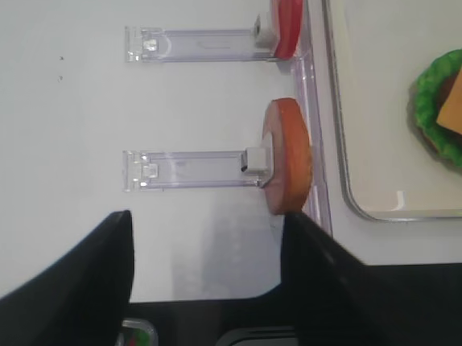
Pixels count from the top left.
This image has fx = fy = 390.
Looking at this frame, how far are the fingertips from the thin pale orange cheese slice at (450, 116)?
29.9 cm

